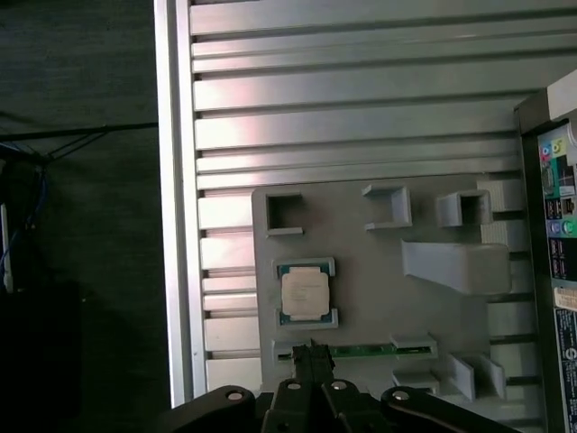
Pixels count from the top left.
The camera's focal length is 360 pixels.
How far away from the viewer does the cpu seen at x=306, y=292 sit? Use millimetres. 328 mm.
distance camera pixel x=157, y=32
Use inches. 14.4 in.
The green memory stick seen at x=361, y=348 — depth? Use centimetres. 33.1 cm.
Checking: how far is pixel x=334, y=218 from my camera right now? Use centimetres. 34.6 cm.
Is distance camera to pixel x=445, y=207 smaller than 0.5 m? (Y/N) Y.
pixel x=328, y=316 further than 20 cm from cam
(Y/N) Y.
